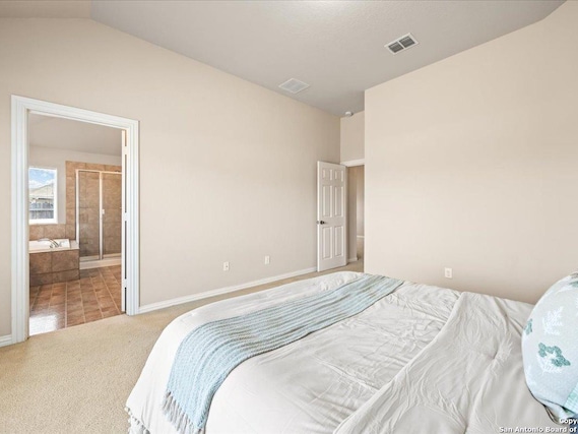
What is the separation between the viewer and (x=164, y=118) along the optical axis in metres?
3.07

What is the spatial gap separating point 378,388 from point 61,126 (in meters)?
5.87

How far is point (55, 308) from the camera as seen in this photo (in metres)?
3.11

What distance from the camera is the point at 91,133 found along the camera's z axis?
4.77 meters

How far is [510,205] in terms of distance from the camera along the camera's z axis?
8.92 feet

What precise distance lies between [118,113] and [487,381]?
3.48 meters

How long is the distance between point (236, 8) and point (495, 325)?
9.95ft

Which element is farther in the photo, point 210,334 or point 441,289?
point 441,289

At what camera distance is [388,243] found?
12.1 feet

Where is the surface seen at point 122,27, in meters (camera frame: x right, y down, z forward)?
(-1.70, -1.93, 2.74)

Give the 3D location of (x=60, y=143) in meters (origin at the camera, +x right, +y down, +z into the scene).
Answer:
(-4.27, -1.37, 5.03)

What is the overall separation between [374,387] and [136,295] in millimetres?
2835

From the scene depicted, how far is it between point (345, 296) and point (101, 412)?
5.18 ft

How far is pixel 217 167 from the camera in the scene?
11.6 feet

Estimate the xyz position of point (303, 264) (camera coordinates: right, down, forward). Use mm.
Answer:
(250, 828, 4627)

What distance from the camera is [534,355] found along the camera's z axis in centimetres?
81

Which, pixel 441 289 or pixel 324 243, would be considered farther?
pixel 324 243

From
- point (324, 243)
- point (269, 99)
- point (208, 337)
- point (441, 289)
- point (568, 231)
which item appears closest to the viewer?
point (208, 337)

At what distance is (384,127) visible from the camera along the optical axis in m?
3.71

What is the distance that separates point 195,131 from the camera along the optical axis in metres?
3.31

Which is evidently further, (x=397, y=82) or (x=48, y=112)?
(x=397, y=82)

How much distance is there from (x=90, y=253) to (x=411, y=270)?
19.8 feet

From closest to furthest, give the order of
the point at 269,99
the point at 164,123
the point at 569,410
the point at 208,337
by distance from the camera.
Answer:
1. the point at 569,410
2. the point at 208,337
3. the point at 164,123
4. the point at 269,99
